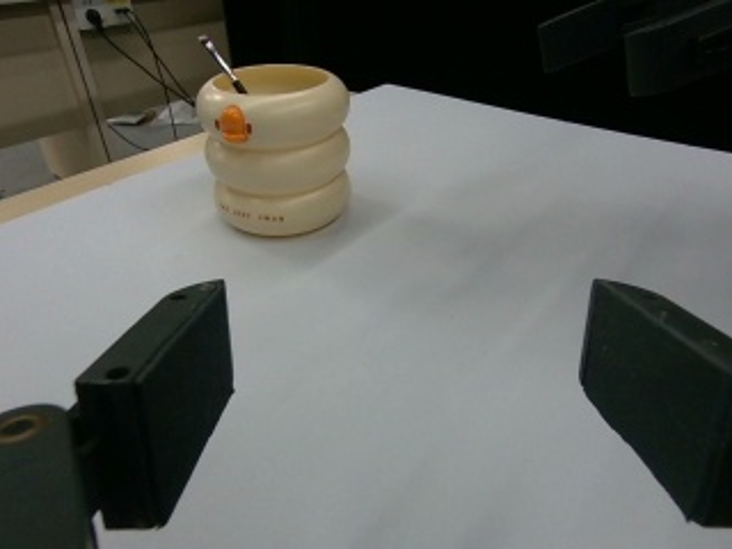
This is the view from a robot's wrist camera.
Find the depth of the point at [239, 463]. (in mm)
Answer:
211 mm
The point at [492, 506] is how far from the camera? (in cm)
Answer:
19.5 cm
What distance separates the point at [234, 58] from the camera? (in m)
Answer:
1.438 m
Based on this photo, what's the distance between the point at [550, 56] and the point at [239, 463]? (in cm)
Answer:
24.8 cm
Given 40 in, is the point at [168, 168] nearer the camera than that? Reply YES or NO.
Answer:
YES
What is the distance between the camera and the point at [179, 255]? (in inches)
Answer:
13.4 in
